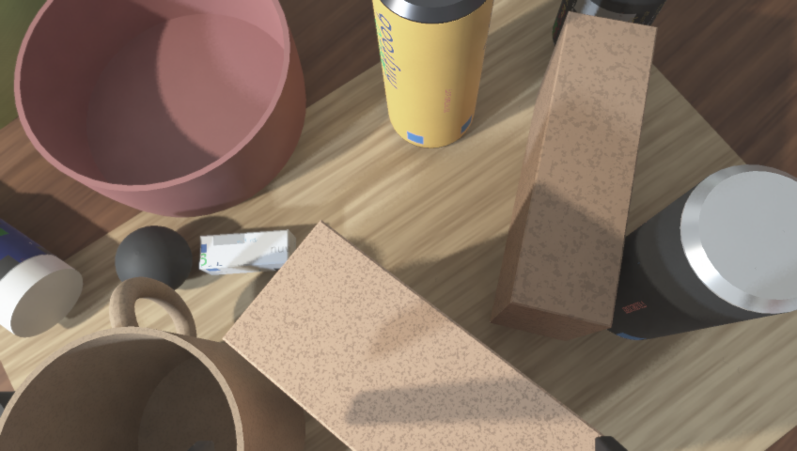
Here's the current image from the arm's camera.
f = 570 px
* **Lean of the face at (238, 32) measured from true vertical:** 90°
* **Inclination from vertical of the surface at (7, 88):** 4°
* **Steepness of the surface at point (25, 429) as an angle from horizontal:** 90°
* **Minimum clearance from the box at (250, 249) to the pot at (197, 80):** 16 millimeters
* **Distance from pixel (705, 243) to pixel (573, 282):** 60 millimeters
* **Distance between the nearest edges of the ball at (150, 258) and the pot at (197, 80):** 9 millimeters
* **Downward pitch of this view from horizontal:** 74°
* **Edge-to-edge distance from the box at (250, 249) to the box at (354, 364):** 40 millimeters
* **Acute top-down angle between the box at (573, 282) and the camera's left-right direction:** 76°
